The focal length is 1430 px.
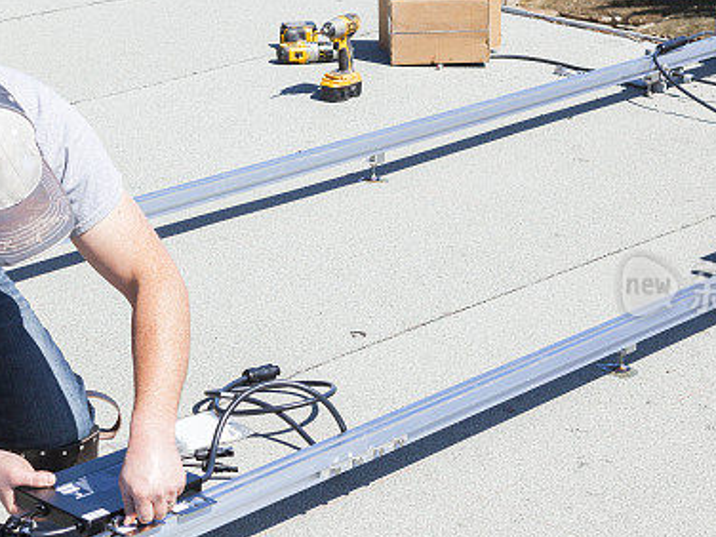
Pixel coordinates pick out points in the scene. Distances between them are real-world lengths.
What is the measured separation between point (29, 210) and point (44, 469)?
4.15 feet

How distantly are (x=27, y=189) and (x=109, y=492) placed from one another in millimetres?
1037

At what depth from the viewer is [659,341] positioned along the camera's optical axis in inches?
197

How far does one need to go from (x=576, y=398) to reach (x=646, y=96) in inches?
144

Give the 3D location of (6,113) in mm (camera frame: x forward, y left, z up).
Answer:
(2803, 695, 307)

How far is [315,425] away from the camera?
174 inches

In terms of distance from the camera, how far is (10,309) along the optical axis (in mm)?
3746

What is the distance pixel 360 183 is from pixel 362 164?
0.21m

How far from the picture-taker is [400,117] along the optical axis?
753 cm

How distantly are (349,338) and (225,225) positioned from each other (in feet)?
4.23

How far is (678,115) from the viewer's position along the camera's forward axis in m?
7.56

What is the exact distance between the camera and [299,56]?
27.6ft

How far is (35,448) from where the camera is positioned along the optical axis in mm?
3801

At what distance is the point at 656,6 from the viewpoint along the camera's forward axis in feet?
90.4

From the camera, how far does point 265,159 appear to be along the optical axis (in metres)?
6.88

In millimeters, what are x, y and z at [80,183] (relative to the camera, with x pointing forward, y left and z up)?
(3123, 609, 186)

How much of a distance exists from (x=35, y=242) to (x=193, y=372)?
1981 millimetres

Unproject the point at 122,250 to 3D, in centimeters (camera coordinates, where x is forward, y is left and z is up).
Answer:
(322, 53, 4)
